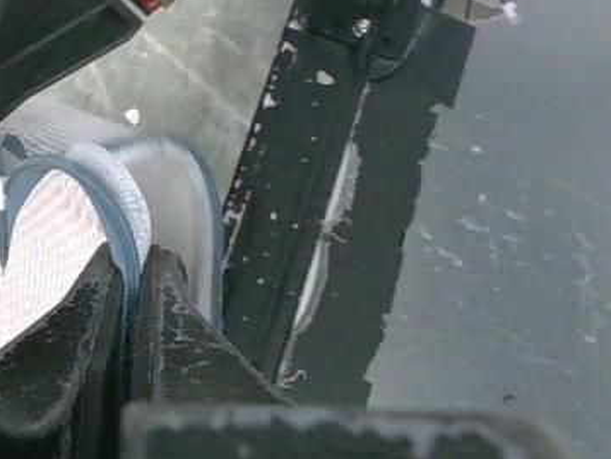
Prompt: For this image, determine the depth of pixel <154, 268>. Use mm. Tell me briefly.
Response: Depth: 121 millimeters.

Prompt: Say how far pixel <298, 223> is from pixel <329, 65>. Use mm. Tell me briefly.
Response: Looks like 110 millimeters.

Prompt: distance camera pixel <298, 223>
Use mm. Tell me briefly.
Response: Roughly 470 millimeters from the viewpoint.

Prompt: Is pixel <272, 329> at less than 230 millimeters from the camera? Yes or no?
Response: no

